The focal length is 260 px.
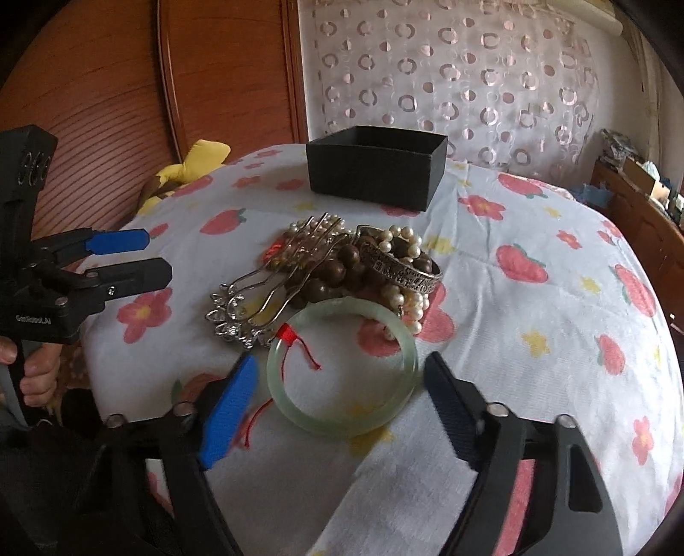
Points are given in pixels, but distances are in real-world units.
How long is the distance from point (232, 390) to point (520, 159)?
224.7 cm

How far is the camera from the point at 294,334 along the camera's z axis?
0.443 feet

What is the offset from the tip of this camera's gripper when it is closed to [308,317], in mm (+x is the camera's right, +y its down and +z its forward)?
(-18, -21, 9)

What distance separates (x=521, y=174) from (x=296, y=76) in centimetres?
174.7

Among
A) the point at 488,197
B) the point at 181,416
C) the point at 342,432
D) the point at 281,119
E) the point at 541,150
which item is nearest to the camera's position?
the point at 181,416

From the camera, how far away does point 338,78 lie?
5.487 ft

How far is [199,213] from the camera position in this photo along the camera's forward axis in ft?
0.894

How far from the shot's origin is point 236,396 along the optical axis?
0.288 feet

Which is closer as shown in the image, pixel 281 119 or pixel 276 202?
pixel 276 202

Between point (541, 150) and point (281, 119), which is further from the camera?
point (541, 150)

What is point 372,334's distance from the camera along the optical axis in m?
0.139

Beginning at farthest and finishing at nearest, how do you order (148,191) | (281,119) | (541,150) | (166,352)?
(541,150)
(281,119)
(148,191)
(166,352)

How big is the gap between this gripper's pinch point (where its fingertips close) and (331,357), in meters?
0.006

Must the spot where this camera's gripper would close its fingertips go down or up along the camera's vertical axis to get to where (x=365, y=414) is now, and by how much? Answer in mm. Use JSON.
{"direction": "down", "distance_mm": 19}

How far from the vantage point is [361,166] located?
22.7cm

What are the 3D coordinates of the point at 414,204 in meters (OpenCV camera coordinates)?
(0.068, -0.078, 0.229)

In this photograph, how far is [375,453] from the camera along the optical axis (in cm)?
9.4

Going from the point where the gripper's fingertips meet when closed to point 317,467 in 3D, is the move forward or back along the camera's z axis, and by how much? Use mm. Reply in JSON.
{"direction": "back", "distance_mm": 39}

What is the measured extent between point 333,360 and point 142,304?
0.158m

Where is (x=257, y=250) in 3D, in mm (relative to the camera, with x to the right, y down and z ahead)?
(-67, -31, 203)

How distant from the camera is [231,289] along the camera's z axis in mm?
172

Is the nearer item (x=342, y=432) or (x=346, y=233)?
(x=342, y=432)

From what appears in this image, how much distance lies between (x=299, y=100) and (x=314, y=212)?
4.317 ft

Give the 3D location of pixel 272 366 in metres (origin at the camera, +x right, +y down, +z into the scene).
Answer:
(-0.033, 0.037, 0.118)

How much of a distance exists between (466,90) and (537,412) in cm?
212.4

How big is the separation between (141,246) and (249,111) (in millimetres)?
1051

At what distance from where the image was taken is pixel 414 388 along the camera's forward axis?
0.115 meters
